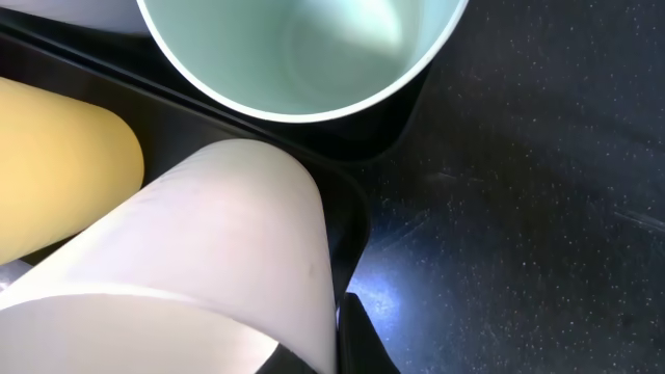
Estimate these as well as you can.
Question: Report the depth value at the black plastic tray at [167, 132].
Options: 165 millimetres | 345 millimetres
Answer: 165 millimetres

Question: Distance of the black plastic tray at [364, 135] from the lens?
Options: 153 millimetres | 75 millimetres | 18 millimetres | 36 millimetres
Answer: 153 millimetres

